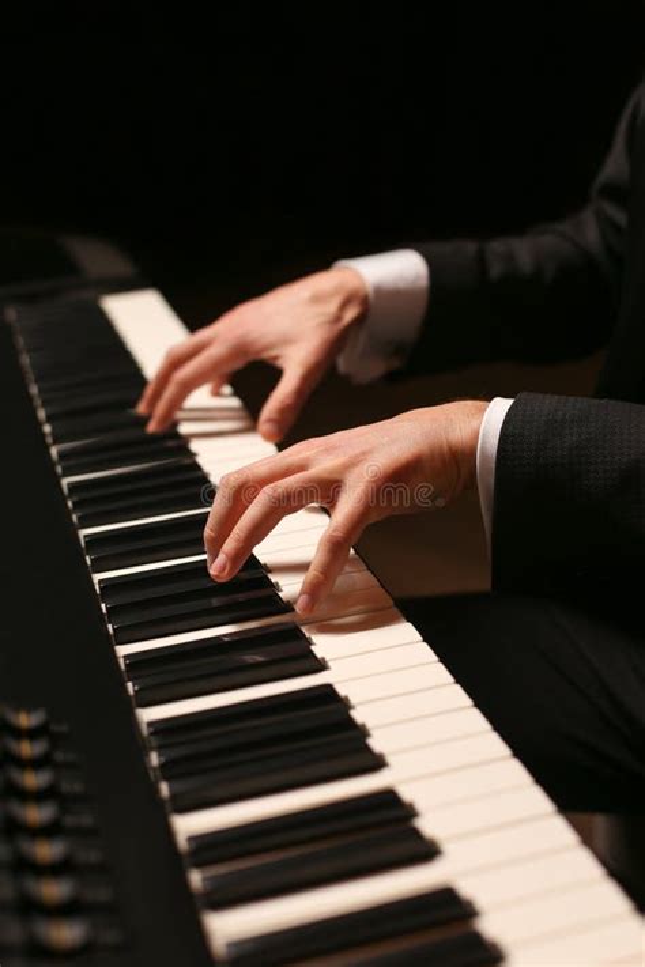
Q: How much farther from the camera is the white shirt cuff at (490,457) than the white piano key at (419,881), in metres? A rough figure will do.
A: 0.15
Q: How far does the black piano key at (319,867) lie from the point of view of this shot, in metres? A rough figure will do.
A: 0.63
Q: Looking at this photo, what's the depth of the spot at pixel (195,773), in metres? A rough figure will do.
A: 0.67
